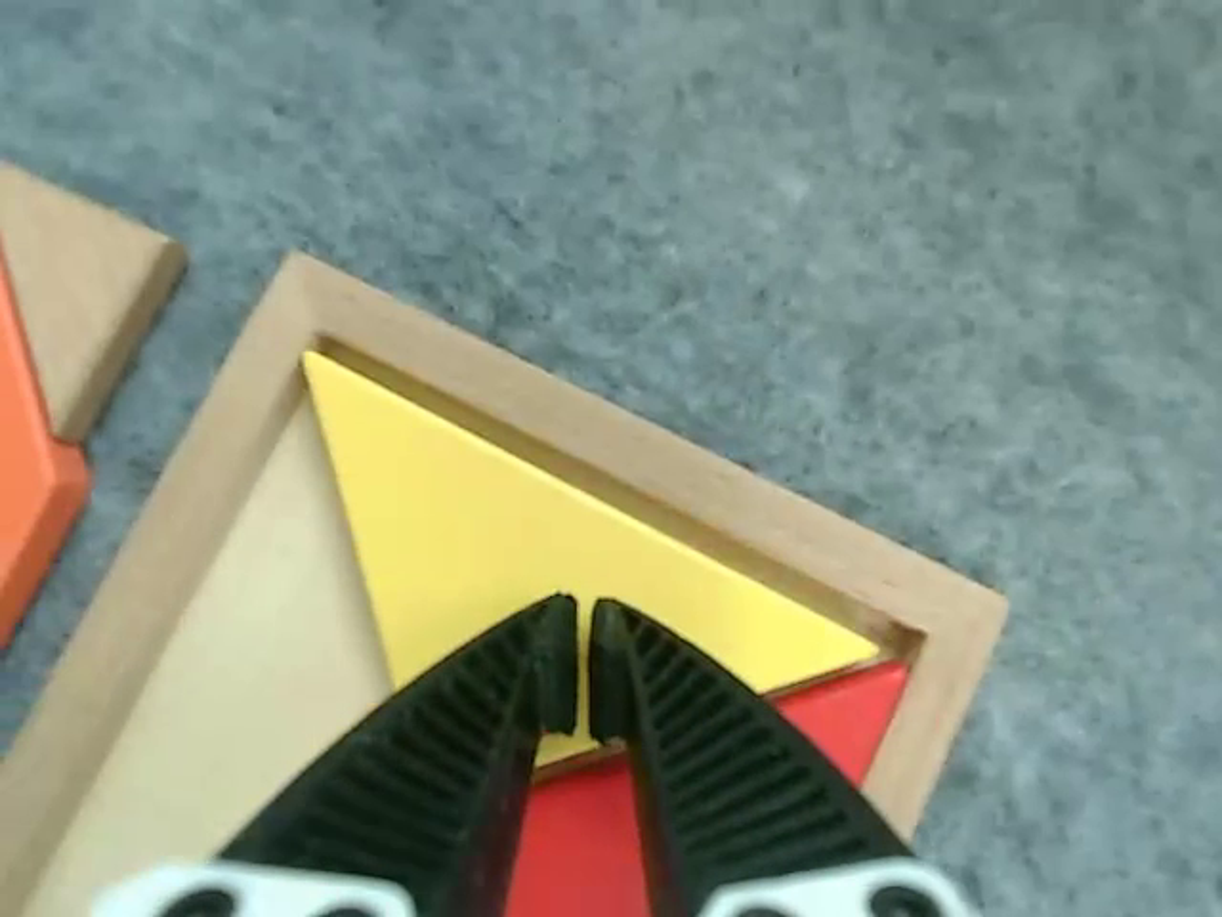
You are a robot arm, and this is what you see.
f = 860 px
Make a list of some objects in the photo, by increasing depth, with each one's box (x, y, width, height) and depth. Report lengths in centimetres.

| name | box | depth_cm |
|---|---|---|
| red puzzle piece | [506, 663, 401, 254] | 12.2 |
| wooden block | [777, 661, 130, 122] | 12.5 |
| wooden block | [304, 353, 574, 340] | 12.7 |
| orange puzzle piece | [0, 252, 90, 396] | 12.8 |
| wooden block | [0, 162, 185, 281] | 13.2 |
| wooden tray | [0, 254, 1006, 663] | 13.2 |

